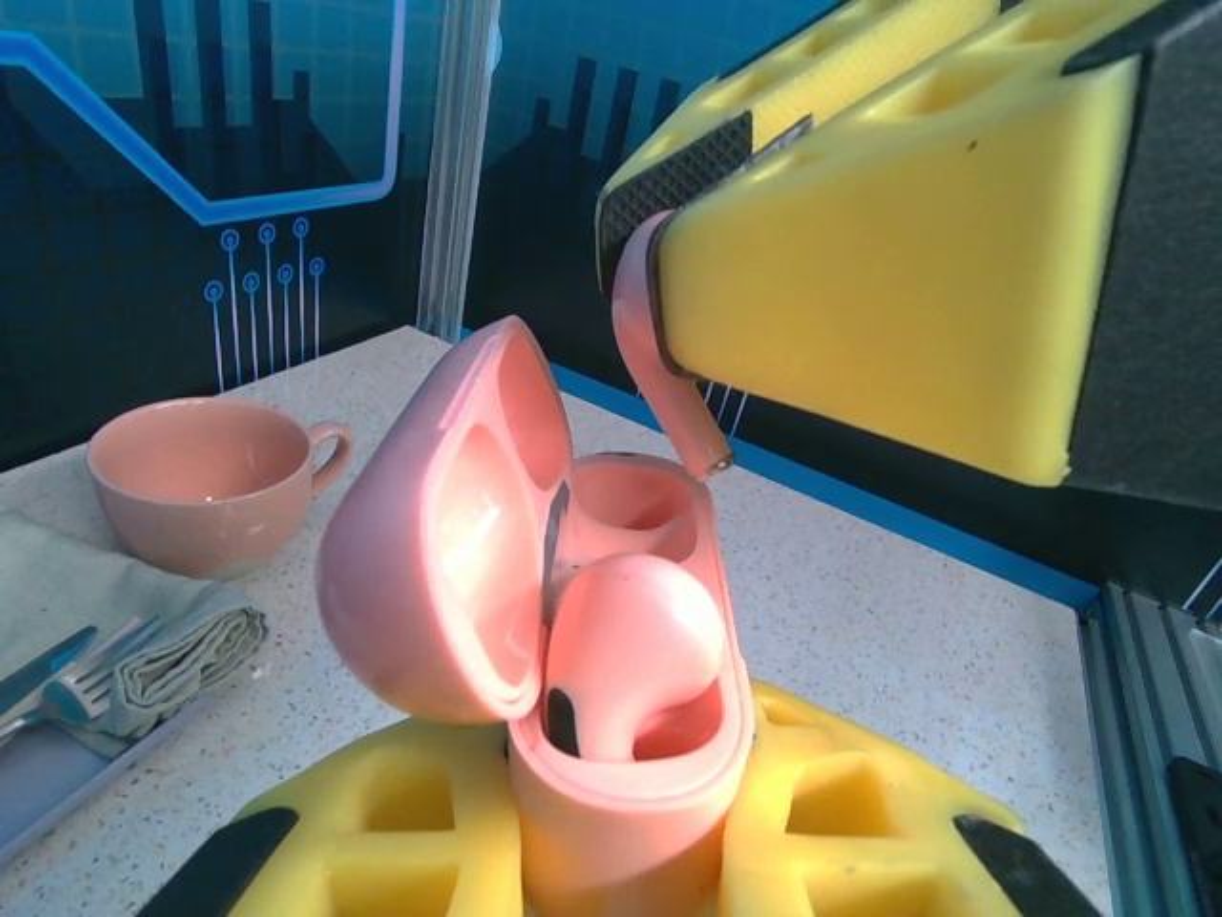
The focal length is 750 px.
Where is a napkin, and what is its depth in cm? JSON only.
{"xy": [62, 583], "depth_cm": 38.9}
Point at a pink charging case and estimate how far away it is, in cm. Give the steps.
Position in the image: (472, 469)
Endpoints: (402, 411), (720, 832)
Size in the image = sqrt((720 - 402)^2 + (832 - 411)^2) = 528 px
Actual size ≈ 4.4 cm
Distance = focal length * actual size / size in the image = 750 * 4.4 / 528 = 6.3 cm
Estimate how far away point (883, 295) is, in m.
0.065
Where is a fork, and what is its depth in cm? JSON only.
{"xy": [73, 698], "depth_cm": 33.5}
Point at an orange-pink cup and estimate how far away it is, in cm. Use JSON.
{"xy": [205, 482], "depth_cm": 47.8}
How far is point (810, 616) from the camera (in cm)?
53.7
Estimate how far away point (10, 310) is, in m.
0.464
